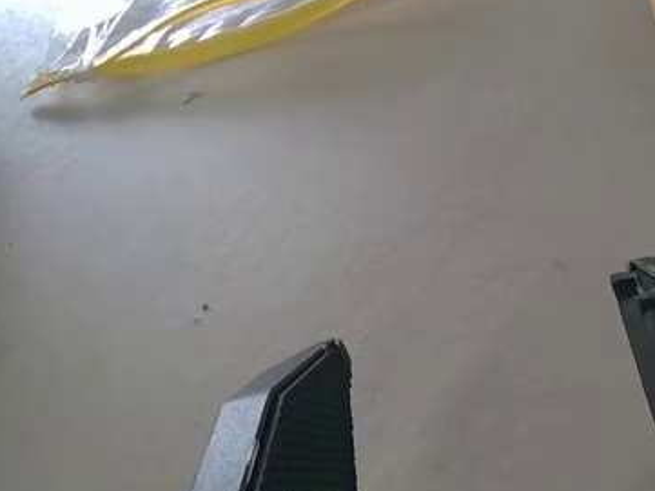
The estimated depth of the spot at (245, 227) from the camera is 0.224 metres.
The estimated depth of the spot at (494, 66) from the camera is 0.219 metres.
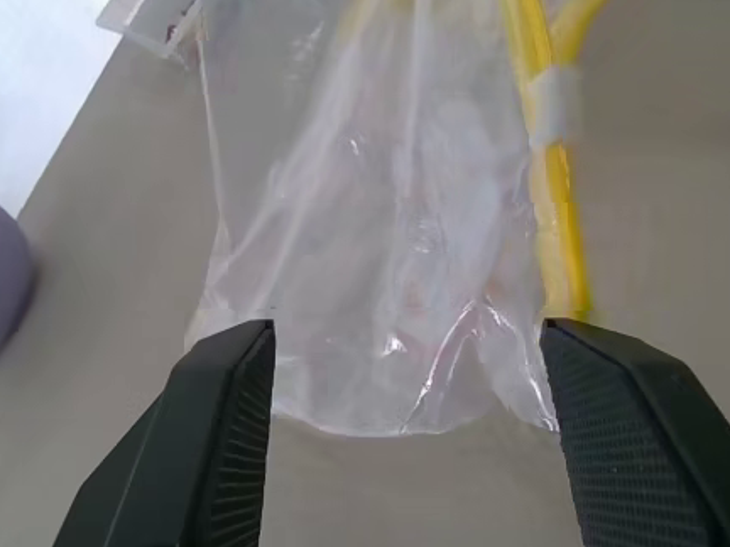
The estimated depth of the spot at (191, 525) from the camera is 0.059 metres.
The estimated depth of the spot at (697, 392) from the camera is 0.074 metres.
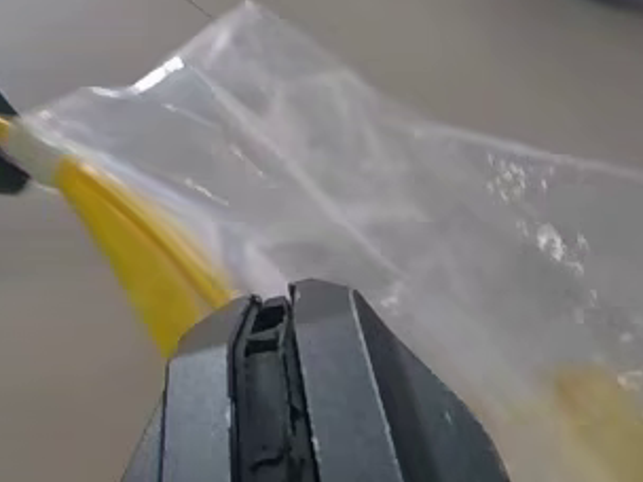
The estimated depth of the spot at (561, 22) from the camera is 0.456 metres.
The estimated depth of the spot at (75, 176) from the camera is 0.130 metres.
